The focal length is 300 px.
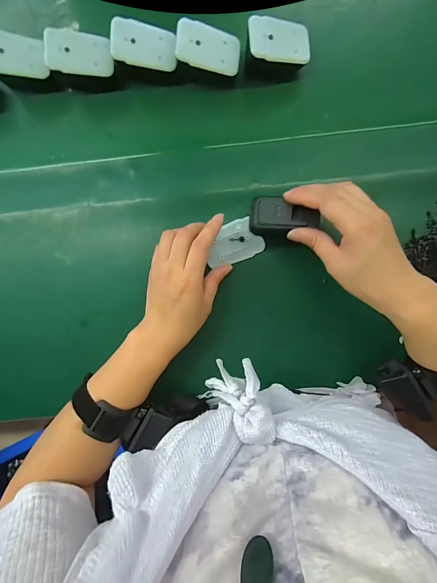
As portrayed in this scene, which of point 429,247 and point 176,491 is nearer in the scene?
point 176,491

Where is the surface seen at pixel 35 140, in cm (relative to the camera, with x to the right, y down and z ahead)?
(-23.8, -19.5, 38.2)

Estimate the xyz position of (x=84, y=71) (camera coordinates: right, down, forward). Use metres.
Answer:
(-0.144, -0.237, 0.318)

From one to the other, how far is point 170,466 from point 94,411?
0.405 feet

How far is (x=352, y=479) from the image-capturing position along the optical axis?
0.179 metres

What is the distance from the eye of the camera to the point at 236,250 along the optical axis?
344mm

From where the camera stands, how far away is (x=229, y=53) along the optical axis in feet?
1.032

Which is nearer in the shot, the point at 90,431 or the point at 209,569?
the point at 209,569

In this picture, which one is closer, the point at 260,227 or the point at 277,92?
the point at 260,227

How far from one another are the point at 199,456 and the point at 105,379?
153mm

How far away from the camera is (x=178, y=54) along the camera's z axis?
30.4cm

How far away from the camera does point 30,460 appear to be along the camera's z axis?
0.944 ft

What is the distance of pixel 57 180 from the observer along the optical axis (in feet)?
1.123

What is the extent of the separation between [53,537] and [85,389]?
117 millimetres

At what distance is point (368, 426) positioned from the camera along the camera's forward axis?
0.687 ft

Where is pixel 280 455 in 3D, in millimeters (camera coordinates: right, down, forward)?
(41, 108, 195)

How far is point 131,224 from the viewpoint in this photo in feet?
1.128

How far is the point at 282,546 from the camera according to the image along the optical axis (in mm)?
157

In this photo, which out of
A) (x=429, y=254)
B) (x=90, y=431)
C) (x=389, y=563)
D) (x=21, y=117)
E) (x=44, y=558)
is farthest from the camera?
(x=21, y=117)

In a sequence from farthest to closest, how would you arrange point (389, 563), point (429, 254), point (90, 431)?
point (429, 254), point (90, 431), point (389, 563)

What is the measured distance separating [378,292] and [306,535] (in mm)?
182

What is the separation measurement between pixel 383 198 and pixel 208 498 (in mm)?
351

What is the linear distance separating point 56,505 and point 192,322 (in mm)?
191
